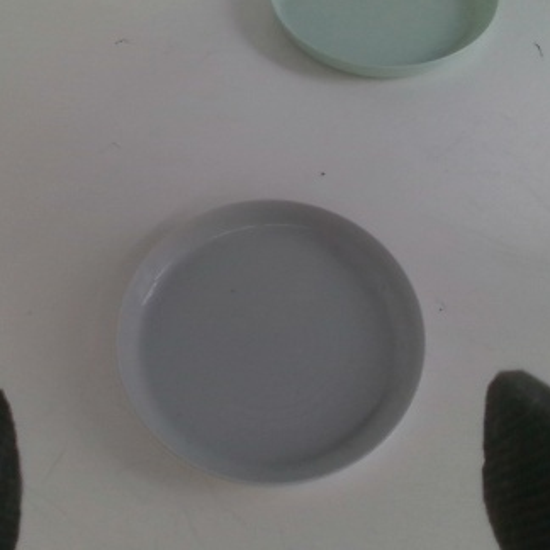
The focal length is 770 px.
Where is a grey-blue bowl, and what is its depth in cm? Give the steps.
Position in the image: (270, 335)
Endpoints: (117, 342), (425, 342)
Size in pixels = 425 - 117 = 308 px
Actual size ≈ 18.7 cm
Distance from the camera = focal length · actual size / size in pixels = 770 · 18.7 / 308 = 46.8 cm
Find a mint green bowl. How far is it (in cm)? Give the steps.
Position in the image: (382, 2)
Endpoints: (274, 9), (496, 9)
Size in pixels = 496 - 274 = 222 px
Actual size ≈ 18.8 cm
Distance from the camera = focal length · actual size / size in pixels = 770 · 18.8 / 222 = 65.2 cm
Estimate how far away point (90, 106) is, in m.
0.637
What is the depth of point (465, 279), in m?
0.521
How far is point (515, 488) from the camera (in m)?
0.108
